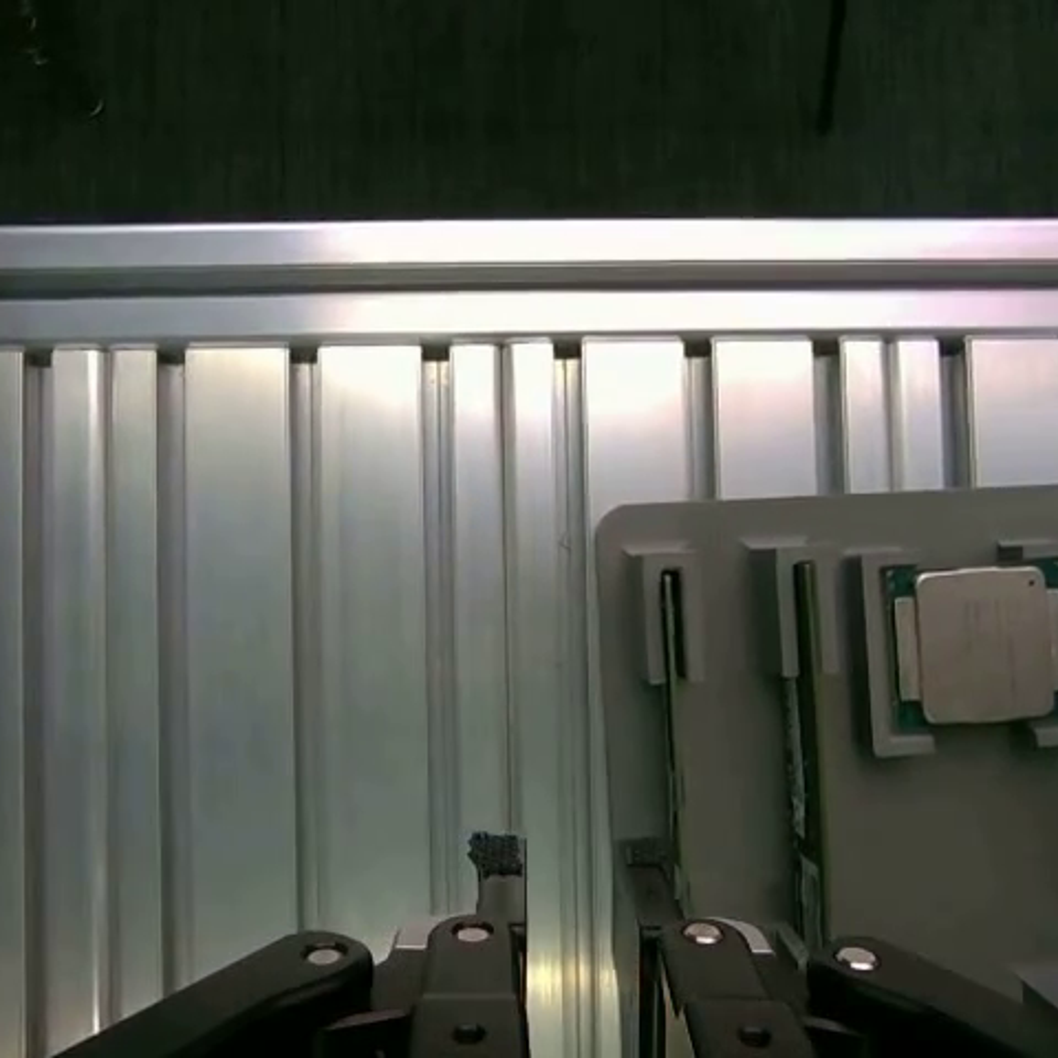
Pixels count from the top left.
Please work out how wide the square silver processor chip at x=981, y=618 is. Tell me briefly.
3.7 centimeters wide.
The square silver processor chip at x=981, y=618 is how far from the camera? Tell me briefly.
24.1 centimeters.
